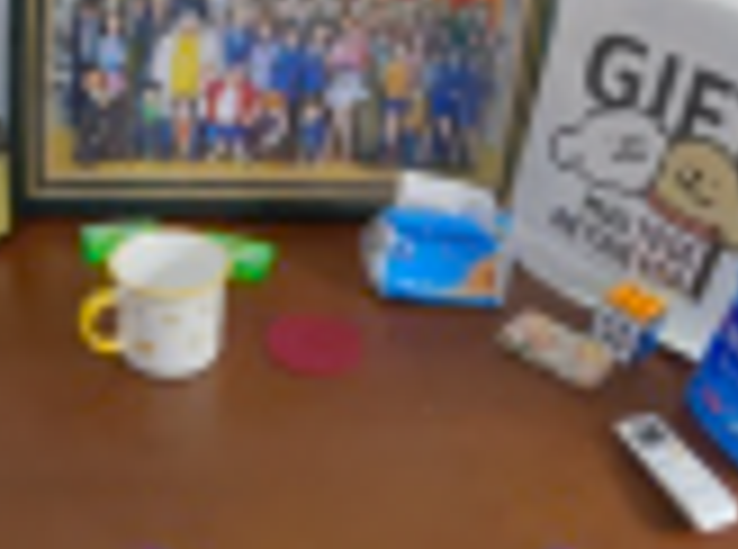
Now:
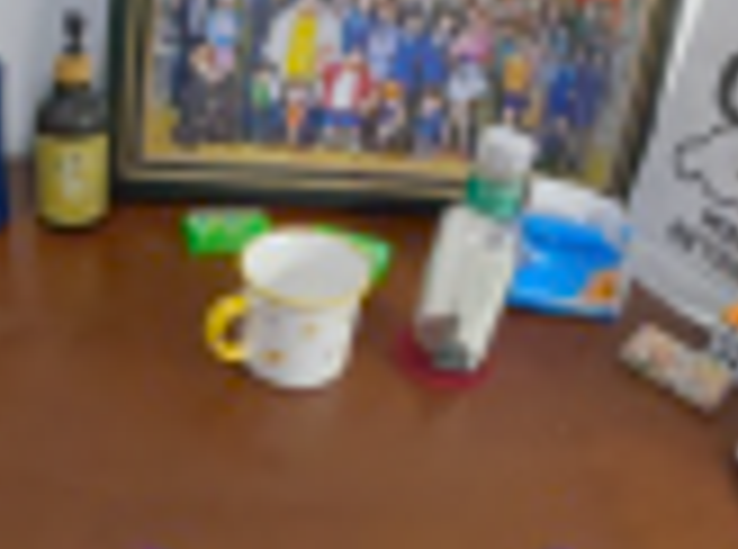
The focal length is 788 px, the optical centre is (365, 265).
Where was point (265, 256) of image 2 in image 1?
[135, 255]
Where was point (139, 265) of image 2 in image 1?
[46, 277]
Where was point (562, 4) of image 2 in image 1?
[437, 8]
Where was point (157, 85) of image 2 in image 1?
[55, 109]
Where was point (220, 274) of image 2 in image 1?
[98, 275]
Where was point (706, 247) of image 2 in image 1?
[588, 230]
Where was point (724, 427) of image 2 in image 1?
[605, 404]
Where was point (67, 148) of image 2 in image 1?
out of view
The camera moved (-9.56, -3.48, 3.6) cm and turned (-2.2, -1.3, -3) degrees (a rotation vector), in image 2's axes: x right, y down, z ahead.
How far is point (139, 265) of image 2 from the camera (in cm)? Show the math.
In image 1: (46, 277)
Lens distortion: too large to triangulate
Estimated depth ≈ 68.9 cm
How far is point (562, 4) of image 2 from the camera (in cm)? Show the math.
In image 1: (437, 8)
Lens distortion: too large to triangulate
Estimated depth ≈ 79.2 cm
